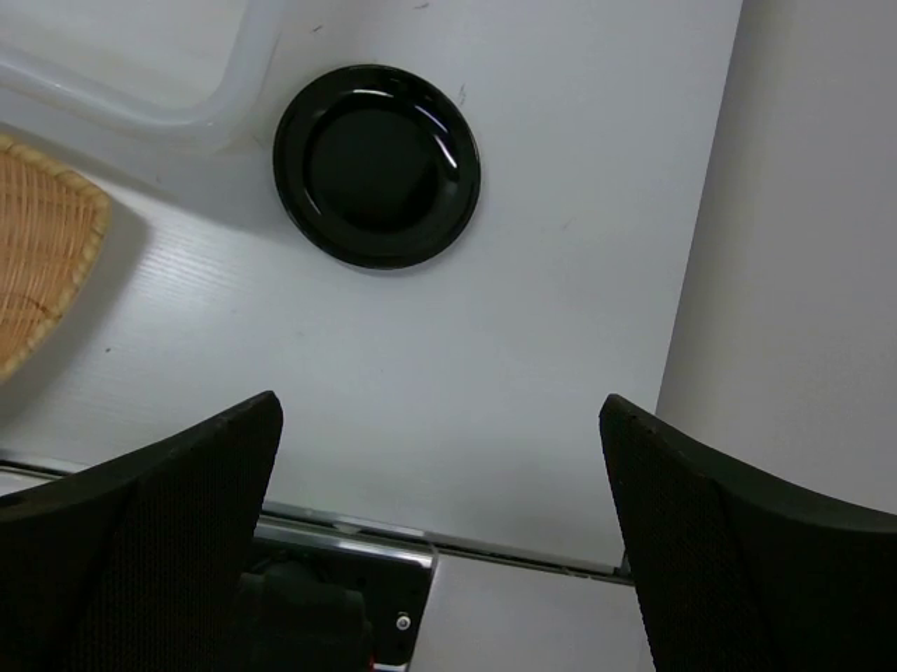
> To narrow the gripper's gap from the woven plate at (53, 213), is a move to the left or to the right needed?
Left.
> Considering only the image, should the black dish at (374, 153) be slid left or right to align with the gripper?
Right.
